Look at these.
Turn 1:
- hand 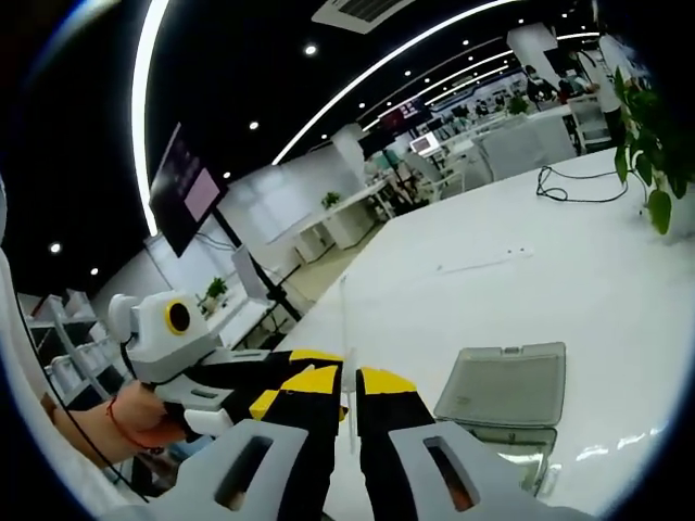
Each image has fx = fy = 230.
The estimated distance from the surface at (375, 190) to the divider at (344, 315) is 3.3 meters.
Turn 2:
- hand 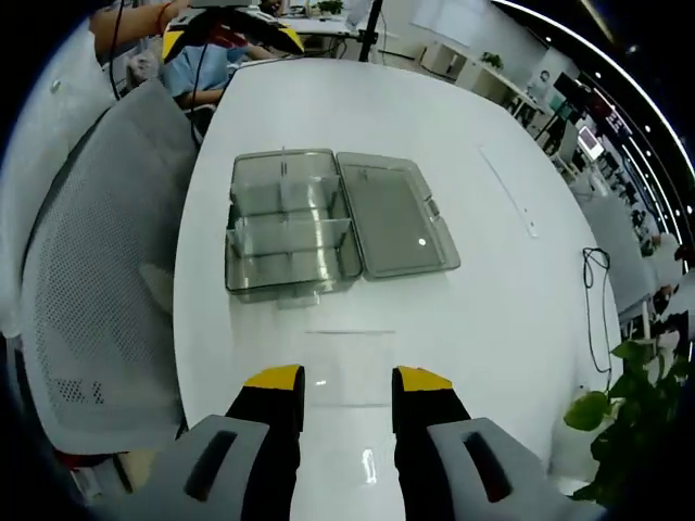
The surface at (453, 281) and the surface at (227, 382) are 0.3 meters apart.
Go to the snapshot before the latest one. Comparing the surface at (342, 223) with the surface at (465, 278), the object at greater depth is the surface at (342, 223).
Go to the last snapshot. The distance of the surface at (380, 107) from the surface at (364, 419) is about 0.5 meters.
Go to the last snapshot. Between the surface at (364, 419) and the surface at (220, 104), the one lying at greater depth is the surface at (220, 104).
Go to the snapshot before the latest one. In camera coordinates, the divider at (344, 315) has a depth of 0.7 meters.
